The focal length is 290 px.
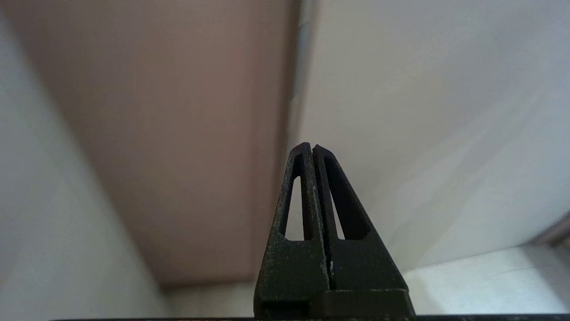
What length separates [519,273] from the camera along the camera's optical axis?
985 millimetres

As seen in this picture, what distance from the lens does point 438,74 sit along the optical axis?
418mm

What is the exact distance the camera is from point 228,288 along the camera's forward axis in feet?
2.94

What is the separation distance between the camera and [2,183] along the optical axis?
314 mm

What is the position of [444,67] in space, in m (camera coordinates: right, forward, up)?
(0.227, 0.410, 0.143)

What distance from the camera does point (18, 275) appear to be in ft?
1.05

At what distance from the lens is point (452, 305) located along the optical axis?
2.958 ft

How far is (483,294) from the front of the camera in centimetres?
93.0

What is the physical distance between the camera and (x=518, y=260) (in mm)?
1016

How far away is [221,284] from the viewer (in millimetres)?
910

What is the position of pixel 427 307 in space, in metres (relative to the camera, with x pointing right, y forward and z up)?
(0.444, 0.897, -0.440)
